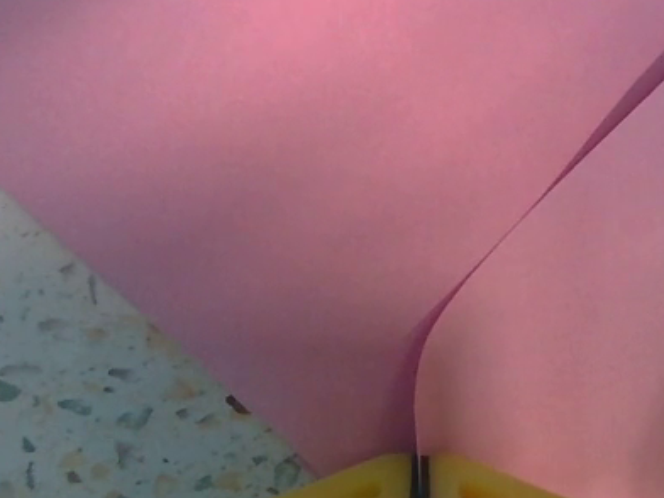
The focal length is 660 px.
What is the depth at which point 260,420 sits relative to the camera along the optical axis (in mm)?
91

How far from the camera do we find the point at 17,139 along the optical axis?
0.274ft

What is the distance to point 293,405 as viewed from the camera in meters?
0.091

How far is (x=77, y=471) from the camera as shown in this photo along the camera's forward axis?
90mm

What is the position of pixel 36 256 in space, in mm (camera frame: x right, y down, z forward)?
(-36, 1, 86)

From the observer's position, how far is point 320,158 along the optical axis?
0.086m

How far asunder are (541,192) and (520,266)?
0.42 inches

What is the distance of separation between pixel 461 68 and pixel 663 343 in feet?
0.164

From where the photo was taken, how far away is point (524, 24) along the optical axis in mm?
85

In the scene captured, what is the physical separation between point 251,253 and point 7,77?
35 mm

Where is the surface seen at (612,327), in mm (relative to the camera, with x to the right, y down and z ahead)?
(41, 11, 92)

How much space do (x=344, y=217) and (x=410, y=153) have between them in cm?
1.2

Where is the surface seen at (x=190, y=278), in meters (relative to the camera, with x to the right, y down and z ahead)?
(-0.018, 0.004, 0.087)

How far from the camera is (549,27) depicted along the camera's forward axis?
0.279ft

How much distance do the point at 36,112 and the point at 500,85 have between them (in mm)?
58

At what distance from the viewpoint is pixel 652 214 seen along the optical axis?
0.293 feet

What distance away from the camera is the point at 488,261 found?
0.089 meters

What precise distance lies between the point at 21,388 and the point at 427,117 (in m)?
0.062
